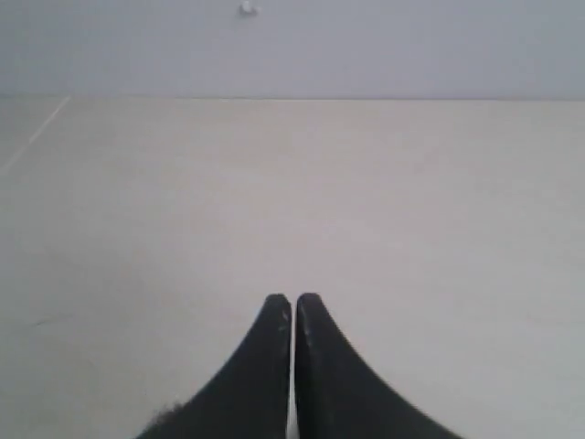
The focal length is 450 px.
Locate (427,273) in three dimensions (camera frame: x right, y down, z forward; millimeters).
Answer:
(105, 55, 347)

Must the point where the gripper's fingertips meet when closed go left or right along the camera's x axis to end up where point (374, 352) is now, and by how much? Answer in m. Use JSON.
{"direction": "right", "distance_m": 0.059}

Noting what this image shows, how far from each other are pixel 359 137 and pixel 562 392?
27.3 centimetres

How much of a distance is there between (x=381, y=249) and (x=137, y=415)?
0.819 feet

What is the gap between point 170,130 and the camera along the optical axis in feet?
2.020

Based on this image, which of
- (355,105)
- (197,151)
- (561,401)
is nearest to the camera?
(561,401)

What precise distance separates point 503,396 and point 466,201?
0.147 meters

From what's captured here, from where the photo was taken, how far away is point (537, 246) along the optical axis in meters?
0.325

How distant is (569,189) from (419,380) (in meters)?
0.179

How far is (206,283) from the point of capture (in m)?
0.437

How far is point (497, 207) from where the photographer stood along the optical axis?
0.353m

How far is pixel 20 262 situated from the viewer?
1.941 ft

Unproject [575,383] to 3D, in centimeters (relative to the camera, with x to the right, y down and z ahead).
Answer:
(17.0, 10.9, 27.2)

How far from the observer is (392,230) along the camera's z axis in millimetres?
381

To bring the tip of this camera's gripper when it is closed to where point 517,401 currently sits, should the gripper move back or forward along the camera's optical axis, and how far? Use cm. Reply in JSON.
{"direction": "forward", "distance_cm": 15.9}

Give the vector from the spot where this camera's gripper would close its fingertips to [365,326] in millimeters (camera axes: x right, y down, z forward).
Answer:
(55, 61, 225)

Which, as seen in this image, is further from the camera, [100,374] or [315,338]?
[100,374]

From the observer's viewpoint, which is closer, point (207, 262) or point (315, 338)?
point (315, 338)

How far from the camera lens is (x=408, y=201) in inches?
15.37

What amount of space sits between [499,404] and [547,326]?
5.9cm

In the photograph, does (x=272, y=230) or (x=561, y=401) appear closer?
(x=561, y=401)

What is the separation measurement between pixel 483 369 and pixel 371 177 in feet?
0.619

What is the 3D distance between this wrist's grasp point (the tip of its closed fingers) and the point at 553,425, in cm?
23.1

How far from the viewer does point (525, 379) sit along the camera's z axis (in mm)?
284

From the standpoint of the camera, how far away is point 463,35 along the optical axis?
0.378 m

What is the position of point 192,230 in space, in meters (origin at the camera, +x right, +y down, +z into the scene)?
(-0.107, 0.031, 0.487)

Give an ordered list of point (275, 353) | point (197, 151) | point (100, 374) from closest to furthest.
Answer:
point (275, 353)
point (100, 374)
point (197, 151)
